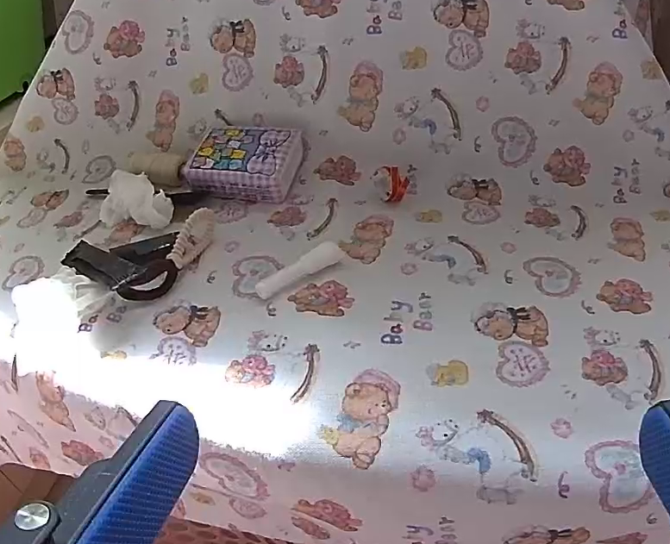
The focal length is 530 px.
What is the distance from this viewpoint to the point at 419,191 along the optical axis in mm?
361

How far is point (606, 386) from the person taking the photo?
218 millimetres

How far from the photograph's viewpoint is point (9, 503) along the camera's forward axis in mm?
543

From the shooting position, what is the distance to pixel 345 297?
280 millimetres

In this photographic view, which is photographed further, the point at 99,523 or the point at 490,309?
the point at 490,309

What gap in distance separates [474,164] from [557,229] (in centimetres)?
8.0

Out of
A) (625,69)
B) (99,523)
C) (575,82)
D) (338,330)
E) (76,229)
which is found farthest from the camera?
(76,229)

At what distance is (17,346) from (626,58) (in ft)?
1.361

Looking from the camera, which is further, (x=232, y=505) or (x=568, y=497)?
(x=232, y=505)

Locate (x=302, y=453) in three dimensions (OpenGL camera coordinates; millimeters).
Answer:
(-15, -74, -209)

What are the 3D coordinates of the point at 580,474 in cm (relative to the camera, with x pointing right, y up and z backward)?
(9.4, -8.2, -18.2)

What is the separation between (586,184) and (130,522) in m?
0.362

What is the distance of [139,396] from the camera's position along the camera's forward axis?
0.234 metres

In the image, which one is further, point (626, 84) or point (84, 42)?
point (84, 42)

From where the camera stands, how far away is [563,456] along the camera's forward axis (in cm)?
19.1

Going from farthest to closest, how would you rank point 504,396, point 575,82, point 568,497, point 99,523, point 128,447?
point 575,82
point 504,396
point 568,497
point 128,447
point 99,523

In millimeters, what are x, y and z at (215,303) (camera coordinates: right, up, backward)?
(-65, -17, -282)

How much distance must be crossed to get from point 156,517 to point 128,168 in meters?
0.343

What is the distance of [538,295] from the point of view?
271 millimetres

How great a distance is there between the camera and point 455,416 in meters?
0.215

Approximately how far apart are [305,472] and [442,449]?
57mm

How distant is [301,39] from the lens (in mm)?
352

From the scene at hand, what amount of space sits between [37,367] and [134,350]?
6.0 centimetres
